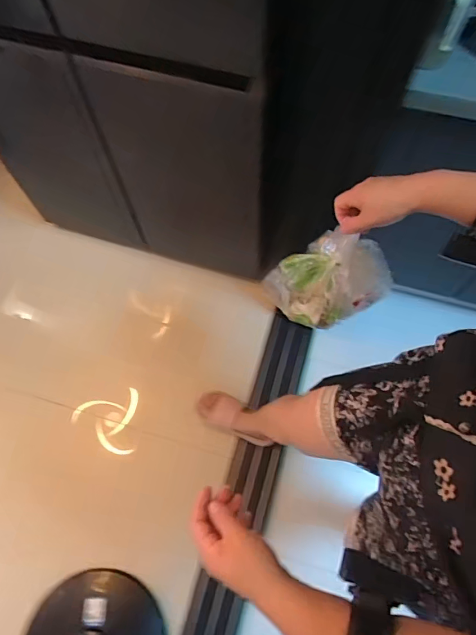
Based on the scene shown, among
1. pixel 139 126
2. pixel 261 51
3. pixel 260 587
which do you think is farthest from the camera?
pixel 139 126

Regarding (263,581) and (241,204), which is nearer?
(263,581)

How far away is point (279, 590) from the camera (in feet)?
1.369

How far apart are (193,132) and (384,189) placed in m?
0.603

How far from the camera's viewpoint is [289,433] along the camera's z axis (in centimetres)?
91.9

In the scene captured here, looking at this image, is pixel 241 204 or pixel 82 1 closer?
pixel 82 1

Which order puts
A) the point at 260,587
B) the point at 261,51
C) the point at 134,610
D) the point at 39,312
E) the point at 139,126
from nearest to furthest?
the point at 260,587
the point at 261,51
the point at 139,126
the point at 134,610
the point at 39,312

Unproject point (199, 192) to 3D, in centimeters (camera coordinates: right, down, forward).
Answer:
(-10.6, -34.4, 120.8)

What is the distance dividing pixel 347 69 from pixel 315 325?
1.471 feet

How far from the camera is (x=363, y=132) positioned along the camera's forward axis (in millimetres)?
878

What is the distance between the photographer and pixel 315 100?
0.826 m

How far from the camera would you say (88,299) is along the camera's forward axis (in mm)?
2564

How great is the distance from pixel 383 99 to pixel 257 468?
1053 mm

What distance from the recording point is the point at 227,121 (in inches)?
36.68

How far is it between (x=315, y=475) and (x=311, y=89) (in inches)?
42.16

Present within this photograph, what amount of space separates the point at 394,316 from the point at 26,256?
1.847m

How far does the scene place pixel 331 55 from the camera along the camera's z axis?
2.451 ft

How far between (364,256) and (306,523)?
2.978 ft

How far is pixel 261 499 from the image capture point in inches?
51.60

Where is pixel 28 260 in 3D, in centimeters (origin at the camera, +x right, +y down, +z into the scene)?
(-107.8, -29.4, 226.7)

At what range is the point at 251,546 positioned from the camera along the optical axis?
1.451 ft

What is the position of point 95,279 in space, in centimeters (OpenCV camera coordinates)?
(-82.7, -22.0, 254.8)

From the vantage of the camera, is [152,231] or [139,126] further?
[152,231]
